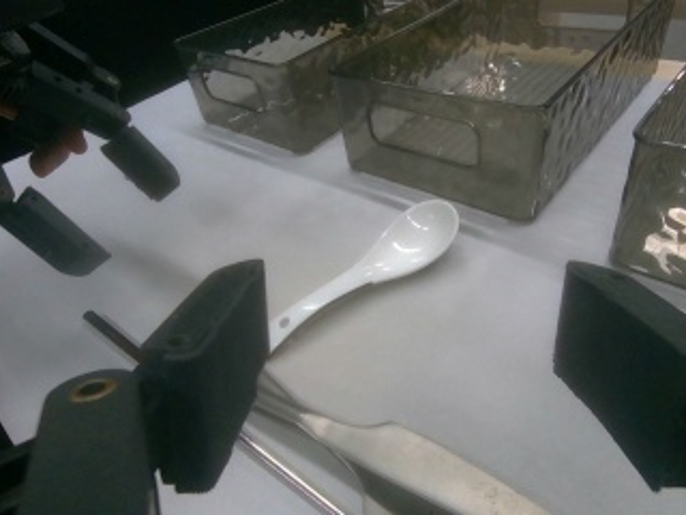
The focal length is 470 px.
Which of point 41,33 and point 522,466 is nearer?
point 522,466

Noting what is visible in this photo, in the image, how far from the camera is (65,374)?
25.9 centimetres

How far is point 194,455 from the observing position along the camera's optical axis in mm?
68

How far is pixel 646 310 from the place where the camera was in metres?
0.08

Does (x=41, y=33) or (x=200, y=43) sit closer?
(x=41, y=33)

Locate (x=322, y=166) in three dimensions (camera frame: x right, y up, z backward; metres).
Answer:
(-0.016, 0.073, -0.374)

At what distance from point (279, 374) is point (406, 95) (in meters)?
0.18

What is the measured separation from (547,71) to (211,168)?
0.32 metres

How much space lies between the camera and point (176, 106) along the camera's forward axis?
523 mm

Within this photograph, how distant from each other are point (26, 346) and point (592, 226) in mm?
340

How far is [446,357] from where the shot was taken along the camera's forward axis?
0.726 ft

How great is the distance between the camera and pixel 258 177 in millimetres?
380

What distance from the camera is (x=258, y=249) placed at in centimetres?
31.0

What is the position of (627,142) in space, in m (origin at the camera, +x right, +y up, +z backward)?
(0.206, 0.083, -0.325)

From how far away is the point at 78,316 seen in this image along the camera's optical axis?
29.3 cm

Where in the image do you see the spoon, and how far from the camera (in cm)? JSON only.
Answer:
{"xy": [371, 262], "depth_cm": 27.7}

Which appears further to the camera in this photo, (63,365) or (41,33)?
(63,365)
